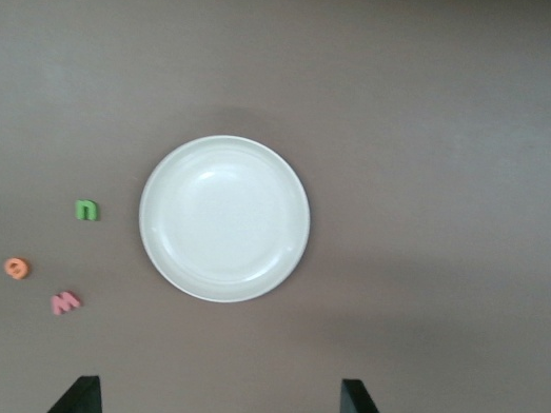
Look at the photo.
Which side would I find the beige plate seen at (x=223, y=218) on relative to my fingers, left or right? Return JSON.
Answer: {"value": "left"}
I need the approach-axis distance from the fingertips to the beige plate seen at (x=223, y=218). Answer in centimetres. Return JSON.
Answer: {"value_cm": 34.4}
